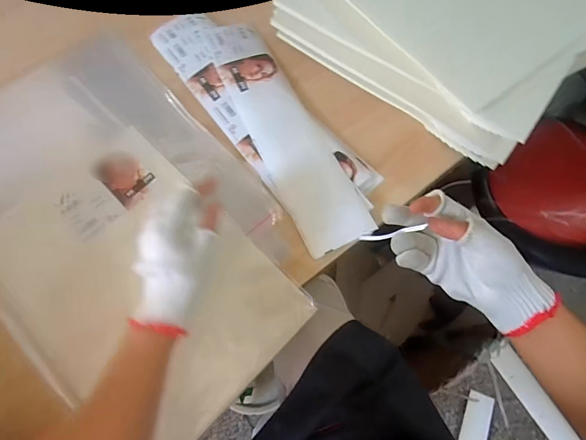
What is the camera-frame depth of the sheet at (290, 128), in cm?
52.2
